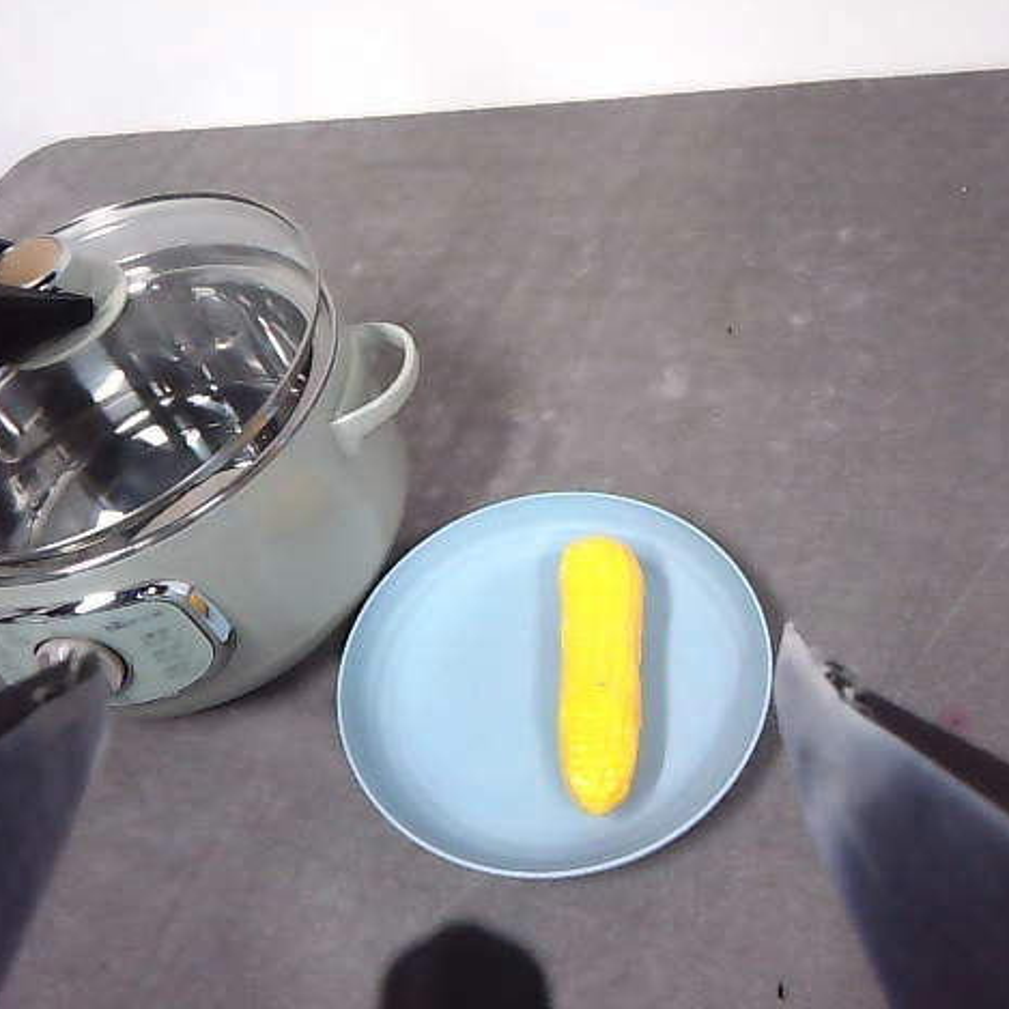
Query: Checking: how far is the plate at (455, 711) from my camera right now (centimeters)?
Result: 45.6 cm
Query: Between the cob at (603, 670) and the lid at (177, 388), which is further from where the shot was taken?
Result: the lid
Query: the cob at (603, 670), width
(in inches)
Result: 1.3 in
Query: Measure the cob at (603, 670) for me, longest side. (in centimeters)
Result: 12.8 cm
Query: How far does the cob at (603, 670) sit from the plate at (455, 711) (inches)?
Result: 3.2 in
